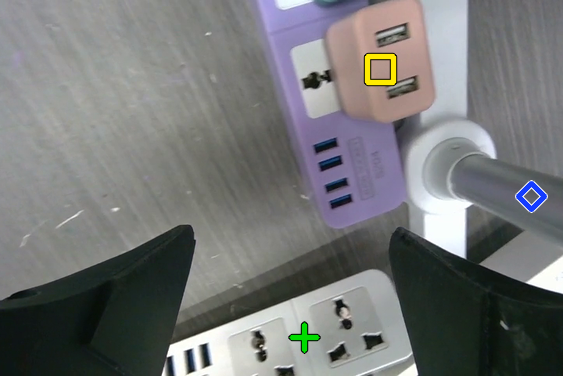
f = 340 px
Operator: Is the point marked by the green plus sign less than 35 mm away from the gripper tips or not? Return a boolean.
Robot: False
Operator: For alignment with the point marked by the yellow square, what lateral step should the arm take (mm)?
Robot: 32 mm to the right
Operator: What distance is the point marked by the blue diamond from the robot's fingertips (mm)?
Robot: About 97 mm
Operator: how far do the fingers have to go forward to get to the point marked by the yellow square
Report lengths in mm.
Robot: About 24 mm
